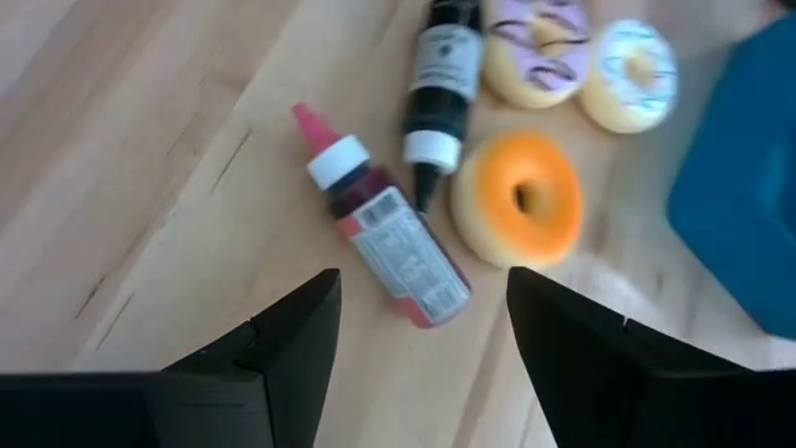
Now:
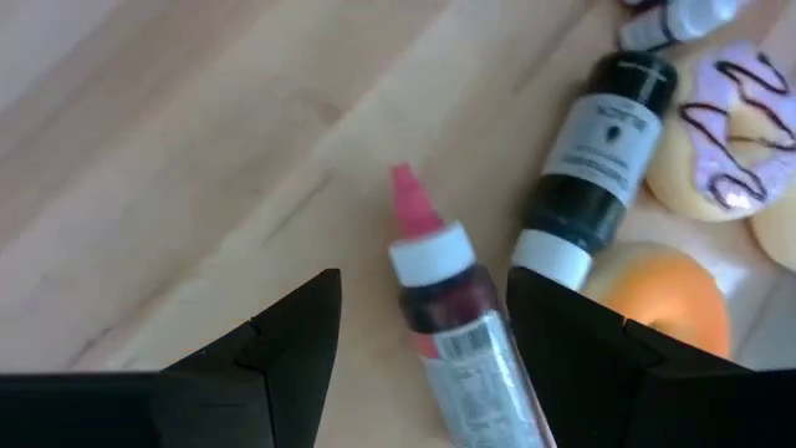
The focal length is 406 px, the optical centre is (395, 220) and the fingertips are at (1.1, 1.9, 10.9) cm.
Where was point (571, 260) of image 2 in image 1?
[444, 145]
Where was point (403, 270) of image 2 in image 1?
[320, 178]
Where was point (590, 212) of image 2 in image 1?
[447, 108]
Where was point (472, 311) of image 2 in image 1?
[375, 189]
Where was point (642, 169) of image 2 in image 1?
[475, 71]
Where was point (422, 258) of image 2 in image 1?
[329, 162]
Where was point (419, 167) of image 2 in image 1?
[314, 105]
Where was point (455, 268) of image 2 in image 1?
[356, 162]
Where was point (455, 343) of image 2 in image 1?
[370, 213]
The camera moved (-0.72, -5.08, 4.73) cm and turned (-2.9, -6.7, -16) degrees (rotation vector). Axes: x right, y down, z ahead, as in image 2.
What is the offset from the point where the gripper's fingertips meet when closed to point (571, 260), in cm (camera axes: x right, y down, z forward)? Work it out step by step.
In image 1: (444, 145)
Lens distortion: small
With the camera's turn undone = (444, 145) rotated by (2.9, 6.7, 16) degrees = (516, 145)
Disparity in y = 145 - 260 = -115 px
Pixels from centre = 145 - 220 = -75 px
Depth = (focal length * move down - pixels from centre * move ahead) / disparity = (406 * (-5.08) - (-75) * 4.73) / (-115) = (-2062.48 - (-354.75)) / (-115) = -1707.73 / (-115) = 14.8 cm
Right of the camera = (x - centre x) * depth / focal length = (571 - 395) * 14.8 / 406 = 6.4 cm
Down from the camera = (y - centre y) * depth / focal length = (260 - 220) * 14.8 / 406 = 1.5 cm
Offset = (right, down, depth) - fingertips = (6.4, 1.5, 14.8) - (1.1, 1.9, 10.9) = (5.3, -0.4, 3.9) cm
If I closed now, would that point be between the fingertips? no
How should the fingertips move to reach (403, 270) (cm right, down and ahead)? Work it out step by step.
In image 1: (320, 178)
Lens distortion: small
With the camera's turn undone = (320, 178) rotated by (2.9, 6.7, 16) degrees = (384, 146)
Disparity in y = 146 - 270 = -124 px
Pixels from centre = 146 - 220 = -74 px
Depth = (focal length * move down - pixels from centre * move ahead) / disparity = (406 * (-5.08) - (-74) * 4.73) / (-124) = (-2062.48 - (-350.02)) / (-124) = -1712.46 / (-124) = 13.8 cm
Right of the camera = (x - centre x) * depth / focal length = (403 - 395) * 13.8 / 406 = 0.3 cm
Down from the camera = (y - centre y) * depth / focal length = (270 - 220) * 13.8 / 406 = 1.7 cm
Offset = (right, down, depth) - fingertips = (0.3, 1.7, 13.8) - (1.1, 1.9, 10.9) = (-0.8, -0.2, 2.9) cm
If I closed now, would that point be between the fingertips? no
